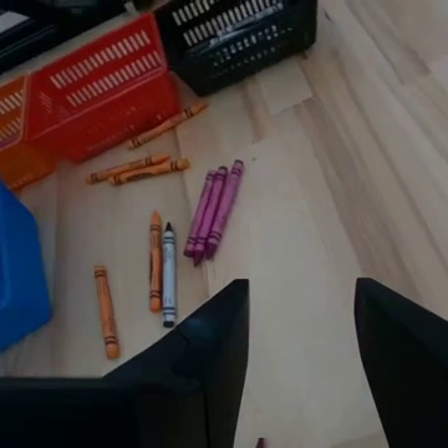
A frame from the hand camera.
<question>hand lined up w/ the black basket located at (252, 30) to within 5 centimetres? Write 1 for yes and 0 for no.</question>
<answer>0</answer>
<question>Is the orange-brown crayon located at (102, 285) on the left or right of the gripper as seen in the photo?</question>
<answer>left</answer>
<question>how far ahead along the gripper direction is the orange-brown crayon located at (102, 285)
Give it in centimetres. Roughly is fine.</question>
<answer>~19 centimetres</answer>
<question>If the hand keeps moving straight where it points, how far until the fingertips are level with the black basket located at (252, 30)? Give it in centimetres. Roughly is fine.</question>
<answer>~30 centimetres</answer>
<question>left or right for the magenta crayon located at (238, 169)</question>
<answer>left</answer>
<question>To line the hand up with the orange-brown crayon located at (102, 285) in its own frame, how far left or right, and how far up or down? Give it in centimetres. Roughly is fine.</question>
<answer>left: 14 centimetres, then down: 11 centimetres</answer>
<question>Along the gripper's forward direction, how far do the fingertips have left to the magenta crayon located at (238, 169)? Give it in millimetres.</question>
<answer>~243 millimetres</answer>
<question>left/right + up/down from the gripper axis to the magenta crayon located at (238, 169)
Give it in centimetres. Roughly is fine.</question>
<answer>left: 3 centimetres, then down: 2 centimetres</answer>
